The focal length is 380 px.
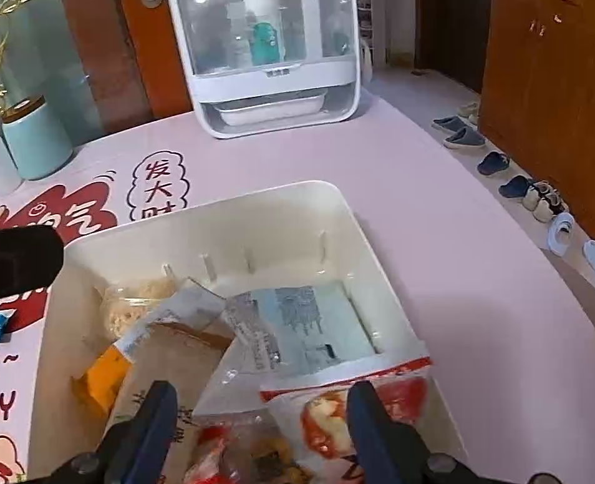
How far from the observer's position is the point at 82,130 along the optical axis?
2.224 feet

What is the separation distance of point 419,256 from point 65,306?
33.0cm

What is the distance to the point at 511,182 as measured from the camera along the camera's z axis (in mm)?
1663

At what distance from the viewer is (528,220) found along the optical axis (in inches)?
59.62

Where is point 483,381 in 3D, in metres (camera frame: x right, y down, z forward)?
(0.156, 0.108, 0.271)

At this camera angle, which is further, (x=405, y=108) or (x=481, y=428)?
(x=405, y=108)

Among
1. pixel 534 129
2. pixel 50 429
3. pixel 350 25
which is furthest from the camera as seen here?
pixel 534 129

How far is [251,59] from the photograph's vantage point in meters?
0.51

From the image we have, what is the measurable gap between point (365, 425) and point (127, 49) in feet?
2.38

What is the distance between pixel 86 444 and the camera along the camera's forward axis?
8.52 inches

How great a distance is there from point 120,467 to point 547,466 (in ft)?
0.99

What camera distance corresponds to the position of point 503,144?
74.39 inches

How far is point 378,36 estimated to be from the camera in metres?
2.89

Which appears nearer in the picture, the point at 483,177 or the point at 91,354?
the point at 91,354

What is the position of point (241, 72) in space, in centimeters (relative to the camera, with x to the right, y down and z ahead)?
(-7.2, -23.4, 48.5)

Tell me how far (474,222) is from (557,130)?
158.4 centimetres

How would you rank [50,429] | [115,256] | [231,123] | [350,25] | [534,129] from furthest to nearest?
1. [534,129]
2. [231,123]
3. [350,25]
4. [115,256]
5. [50,429]

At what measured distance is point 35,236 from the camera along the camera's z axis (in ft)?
0.29

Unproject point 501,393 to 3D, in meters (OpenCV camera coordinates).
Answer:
(0.170, 0.116, 0.262)

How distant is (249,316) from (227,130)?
37.1cm

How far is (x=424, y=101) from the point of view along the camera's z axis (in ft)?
7.90

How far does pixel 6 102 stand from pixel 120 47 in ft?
0.84

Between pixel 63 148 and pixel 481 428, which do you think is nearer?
pixel 481 428
